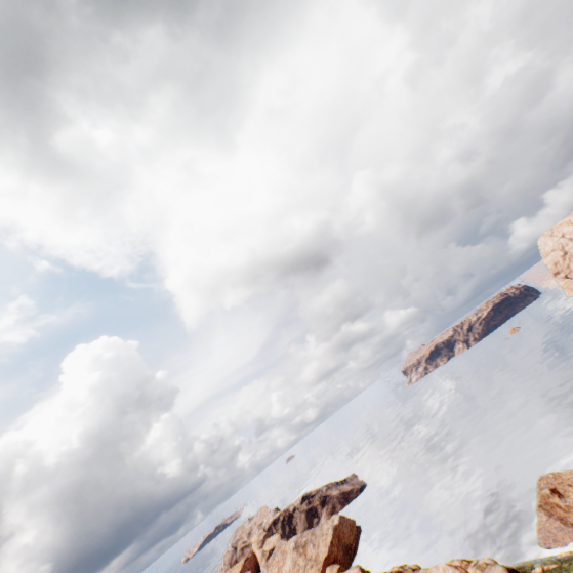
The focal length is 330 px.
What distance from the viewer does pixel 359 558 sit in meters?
70.8

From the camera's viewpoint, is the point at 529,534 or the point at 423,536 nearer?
the point at 529,534

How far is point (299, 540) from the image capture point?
78.0 metres

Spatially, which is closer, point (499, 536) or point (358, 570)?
point (499, 536)

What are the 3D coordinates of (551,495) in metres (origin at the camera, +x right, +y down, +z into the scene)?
(37.58, 29.81, 47.72)

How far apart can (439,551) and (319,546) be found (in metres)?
29.2

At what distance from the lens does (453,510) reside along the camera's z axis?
208 ft

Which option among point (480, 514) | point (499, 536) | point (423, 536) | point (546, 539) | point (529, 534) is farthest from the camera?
point (423, 536)

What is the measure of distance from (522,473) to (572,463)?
8895 mm

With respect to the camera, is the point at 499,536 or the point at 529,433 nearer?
the point at 499,536

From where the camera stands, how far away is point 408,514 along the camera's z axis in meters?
73.8

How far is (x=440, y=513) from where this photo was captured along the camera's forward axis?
6580 cm

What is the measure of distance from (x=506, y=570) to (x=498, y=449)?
39.7 metres

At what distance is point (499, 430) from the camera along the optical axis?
80867mm

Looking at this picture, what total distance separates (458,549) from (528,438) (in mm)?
29424

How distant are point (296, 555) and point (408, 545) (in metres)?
28.1

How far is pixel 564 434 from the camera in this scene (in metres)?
62.1

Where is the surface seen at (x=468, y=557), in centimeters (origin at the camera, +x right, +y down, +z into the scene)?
(2744, 4104, 5005)

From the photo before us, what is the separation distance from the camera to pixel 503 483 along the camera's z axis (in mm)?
60812

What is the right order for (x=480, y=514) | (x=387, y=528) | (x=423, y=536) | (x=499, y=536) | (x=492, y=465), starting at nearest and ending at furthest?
(x=499, y=536) → (x=480, y=514) → (x=423, y=536) → (x=492, y=465) → (x=387, y=528)

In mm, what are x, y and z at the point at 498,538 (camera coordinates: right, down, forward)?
(31413, 37621, 49484)

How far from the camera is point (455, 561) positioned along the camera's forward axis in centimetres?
4386

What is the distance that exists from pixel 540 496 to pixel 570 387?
39.6 m
